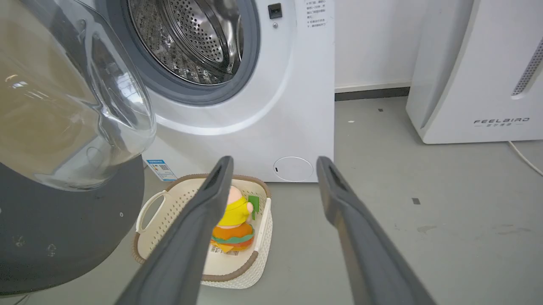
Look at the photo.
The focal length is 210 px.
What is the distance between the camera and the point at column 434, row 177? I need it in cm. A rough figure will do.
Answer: ~59 centimetres.
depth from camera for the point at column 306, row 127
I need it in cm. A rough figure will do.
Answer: ~49 centimetres.
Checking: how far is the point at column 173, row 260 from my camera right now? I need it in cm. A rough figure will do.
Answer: ~6 centimetres.
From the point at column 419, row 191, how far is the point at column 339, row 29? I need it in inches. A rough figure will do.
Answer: ~24 inches.
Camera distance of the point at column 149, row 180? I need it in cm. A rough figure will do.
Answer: ~83 centimetres.
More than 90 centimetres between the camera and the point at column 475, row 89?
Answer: Nope.
